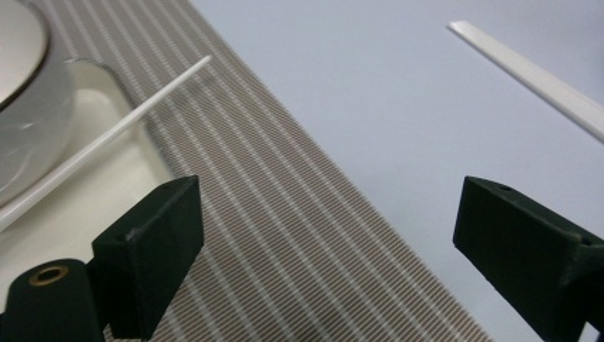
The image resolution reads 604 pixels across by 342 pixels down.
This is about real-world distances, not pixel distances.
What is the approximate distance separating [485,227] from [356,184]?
0.103m

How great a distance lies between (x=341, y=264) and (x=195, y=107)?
13.4 cm

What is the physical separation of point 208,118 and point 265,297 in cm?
11.6

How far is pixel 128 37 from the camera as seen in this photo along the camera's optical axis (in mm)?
236

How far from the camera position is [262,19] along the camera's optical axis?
0.273m

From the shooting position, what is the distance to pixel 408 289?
0.153 m

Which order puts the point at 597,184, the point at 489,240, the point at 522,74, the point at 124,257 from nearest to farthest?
1. the point at 124,257
2. the point at 489,240
3. the point at 597,184
4. the point at 522,74

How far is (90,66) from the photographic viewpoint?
0.189m

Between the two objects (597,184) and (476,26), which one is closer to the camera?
(597,184)

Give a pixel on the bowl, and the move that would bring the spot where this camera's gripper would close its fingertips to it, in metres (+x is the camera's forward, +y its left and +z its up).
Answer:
(17,107), offset (-0.005, 0.110, 0.030)

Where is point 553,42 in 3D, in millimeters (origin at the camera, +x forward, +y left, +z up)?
(313, -256, 132)

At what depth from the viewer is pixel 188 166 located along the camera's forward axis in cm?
17.7

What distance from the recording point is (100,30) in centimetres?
23.7

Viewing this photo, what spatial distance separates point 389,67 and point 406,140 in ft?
0.255

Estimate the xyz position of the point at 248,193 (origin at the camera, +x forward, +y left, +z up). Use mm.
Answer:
(172, 30, -12)

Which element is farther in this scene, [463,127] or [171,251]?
[463,127]

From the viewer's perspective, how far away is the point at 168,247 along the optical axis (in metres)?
0.074

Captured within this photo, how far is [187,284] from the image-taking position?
0.141 metres
